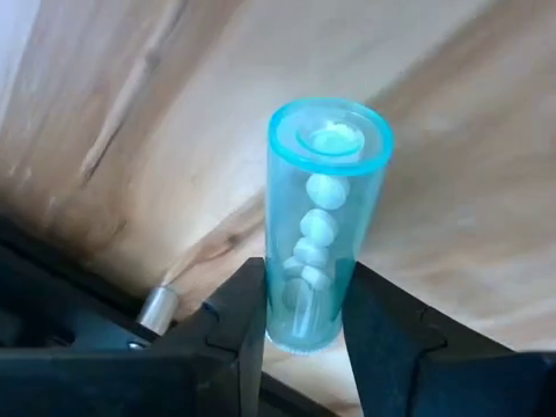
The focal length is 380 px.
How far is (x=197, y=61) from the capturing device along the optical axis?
0.090 meters

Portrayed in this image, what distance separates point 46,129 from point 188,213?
51 mm

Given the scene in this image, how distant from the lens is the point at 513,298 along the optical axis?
0.401ft

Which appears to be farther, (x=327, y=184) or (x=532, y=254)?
(x=532, y=254)

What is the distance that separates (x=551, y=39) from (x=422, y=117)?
1.06 inches

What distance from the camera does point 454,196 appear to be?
0.100 meters

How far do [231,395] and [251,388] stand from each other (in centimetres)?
2.4

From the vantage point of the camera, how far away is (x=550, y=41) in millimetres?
71

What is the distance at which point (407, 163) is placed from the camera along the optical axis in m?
0.097

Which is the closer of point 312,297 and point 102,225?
point 312,297

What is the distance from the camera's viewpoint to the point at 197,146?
108 millimetres

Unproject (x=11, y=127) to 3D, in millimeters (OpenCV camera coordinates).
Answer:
(-86, -26, 119)

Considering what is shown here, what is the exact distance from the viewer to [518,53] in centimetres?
7.4

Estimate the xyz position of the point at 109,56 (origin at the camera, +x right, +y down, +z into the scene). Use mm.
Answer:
(-42, -38, 94)

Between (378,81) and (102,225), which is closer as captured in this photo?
(378,81)

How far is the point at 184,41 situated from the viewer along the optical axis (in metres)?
0.087

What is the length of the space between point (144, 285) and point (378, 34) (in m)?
0.141
